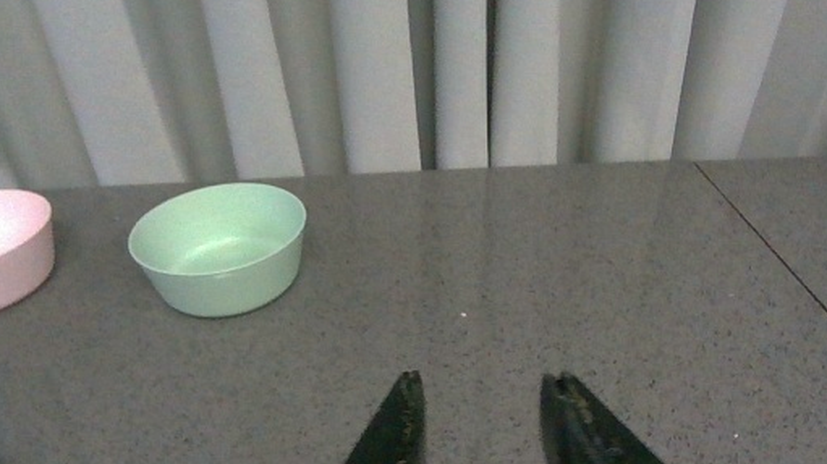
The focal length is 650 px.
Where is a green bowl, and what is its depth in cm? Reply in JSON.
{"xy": [219, 249], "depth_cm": 49.0}
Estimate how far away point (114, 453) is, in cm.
33.8
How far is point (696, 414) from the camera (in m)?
0.347
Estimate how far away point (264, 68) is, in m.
0.548
